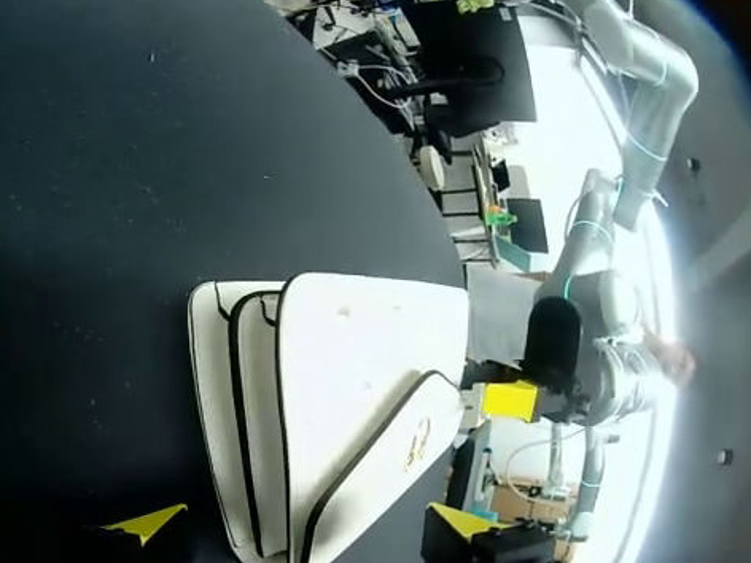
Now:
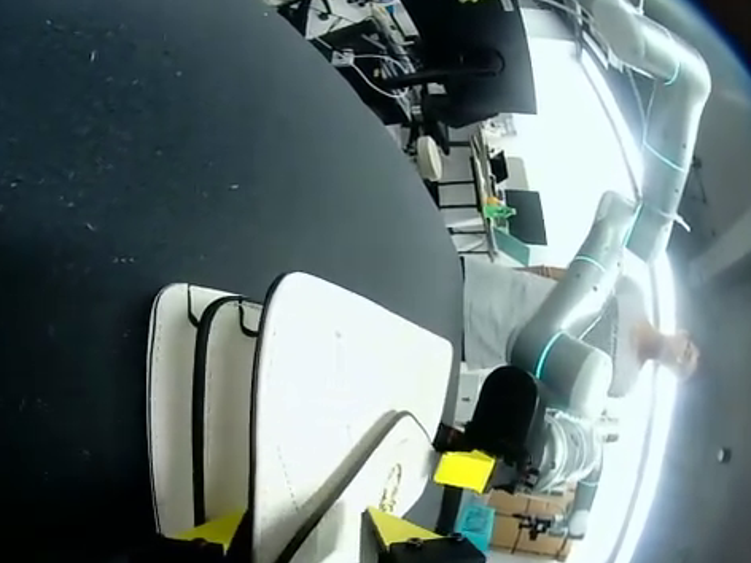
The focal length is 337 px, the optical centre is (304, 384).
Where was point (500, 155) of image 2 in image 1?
[501, 163]
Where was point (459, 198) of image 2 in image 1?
[461, 206]
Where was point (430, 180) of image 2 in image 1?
[433, 189]
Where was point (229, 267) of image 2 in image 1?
[253, 261]
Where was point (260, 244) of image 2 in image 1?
[277, 237]
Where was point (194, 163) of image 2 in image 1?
[223, 165]
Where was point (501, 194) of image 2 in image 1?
[503, 202]
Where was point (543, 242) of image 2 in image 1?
[544, 250]
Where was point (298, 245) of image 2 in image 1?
[309, 241]
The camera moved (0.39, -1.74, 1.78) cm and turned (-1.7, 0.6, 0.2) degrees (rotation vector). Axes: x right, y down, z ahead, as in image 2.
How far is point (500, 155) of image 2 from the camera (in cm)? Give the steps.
Same point in image 1: (501, 163)
Lens distortion: too large to triangulate
Depth by eye ≈ 225.2 cm
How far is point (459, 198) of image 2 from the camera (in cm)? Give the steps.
Same point in image 1: (461, 206)
Lens distortion: too large to triangulate
Depth by eye ≈ 272.4 cm
